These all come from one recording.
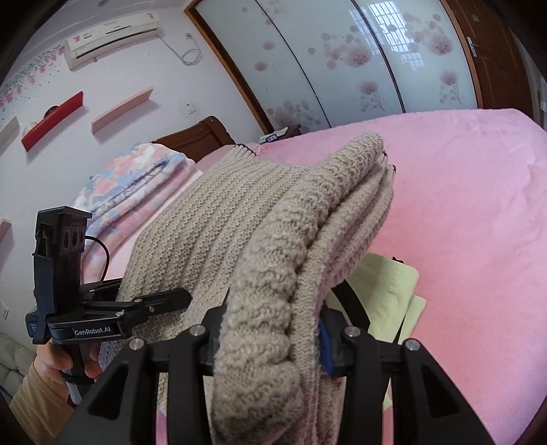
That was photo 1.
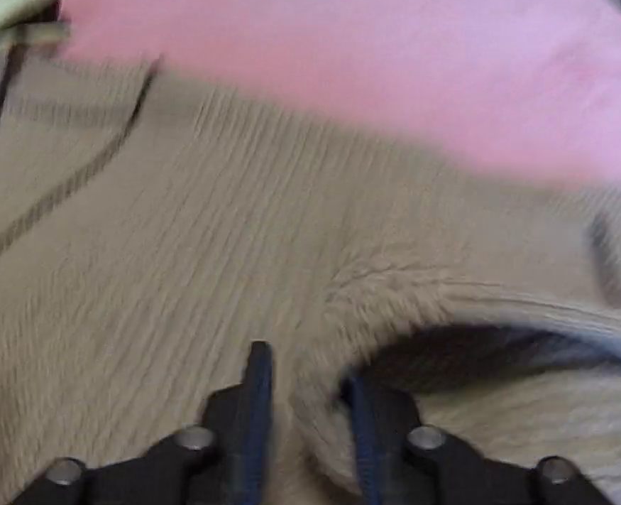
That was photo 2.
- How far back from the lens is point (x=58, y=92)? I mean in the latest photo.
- 0.28 metres
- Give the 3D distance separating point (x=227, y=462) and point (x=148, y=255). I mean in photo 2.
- 0.14 metres
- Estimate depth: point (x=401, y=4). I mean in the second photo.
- 0.40 metres
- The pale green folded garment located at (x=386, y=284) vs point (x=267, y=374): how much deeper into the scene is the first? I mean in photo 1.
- 0.18 metres
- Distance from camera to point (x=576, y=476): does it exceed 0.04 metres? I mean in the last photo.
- Yes
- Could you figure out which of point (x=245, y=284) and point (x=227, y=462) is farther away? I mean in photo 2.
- Point (x=245, y=284)
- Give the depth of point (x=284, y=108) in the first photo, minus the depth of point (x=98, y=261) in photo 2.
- 1.60 metres
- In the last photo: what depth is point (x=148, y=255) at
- 0.19 metres
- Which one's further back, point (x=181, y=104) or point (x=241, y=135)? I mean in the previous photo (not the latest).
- Point (x=241, y=135)
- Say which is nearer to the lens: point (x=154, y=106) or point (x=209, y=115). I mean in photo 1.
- Point (x=154, y=106)
